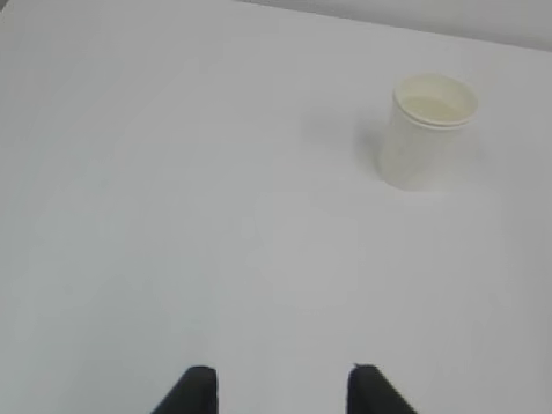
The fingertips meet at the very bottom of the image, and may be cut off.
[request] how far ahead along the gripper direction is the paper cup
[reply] About 41.6 cm
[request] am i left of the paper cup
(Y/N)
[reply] Y
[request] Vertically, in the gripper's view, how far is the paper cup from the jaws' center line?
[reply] 1.9 cm up
